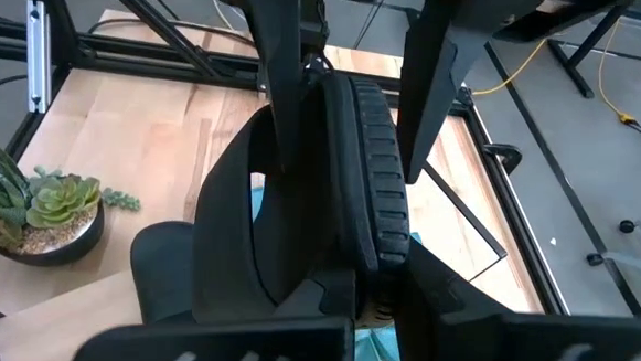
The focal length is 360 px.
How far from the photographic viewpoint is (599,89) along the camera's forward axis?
2834 millimetres

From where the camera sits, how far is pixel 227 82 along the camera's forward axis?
0.655 metres

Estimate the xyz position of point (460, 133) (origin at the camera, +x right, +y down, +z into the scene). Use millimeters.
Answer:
(288, -97, 718)

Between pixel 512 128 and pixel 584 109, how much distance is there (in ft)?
2.735

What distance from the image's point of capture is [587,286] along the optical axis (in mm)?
1619

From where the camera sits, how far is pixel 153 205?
1.598 feet

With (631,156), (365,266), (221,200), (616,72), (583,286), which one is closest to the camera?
(365,266)

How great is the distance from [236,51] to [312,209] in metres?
0.680

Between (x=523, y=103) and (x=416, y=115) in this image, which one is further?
(x=523, y=103)

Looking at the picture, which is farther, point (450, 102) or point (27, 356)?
point (27, 356)

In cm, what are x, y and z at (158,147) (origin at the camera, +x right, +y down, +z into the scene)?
(-24.3, -4.9, 54.8)

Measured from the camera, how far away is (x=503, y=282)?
519mm

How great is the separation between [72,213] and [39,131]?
0.225 m

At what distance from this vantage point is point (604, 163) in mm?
2265

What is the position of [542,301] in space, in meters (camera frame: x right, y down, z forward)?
(0.332, 0.182, 0.508)

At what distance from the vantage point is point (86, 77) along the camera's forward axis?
606 mm

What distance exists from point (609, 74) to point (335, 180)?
3.988 metres

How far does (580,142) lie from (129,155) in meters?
2.778

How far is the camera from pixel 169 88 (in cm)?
62.9

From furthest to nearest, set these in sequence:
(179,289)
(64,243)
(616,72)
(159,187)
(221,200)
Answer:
(616,72), (159,187), (64,243), (179,289), (221,200)

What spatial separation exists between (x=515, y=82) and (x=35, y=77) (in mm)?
2913

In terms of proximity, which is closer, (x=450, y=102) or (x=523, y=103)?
(x=450, y=102)

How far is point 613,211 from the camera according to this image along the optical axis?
1.990 metres
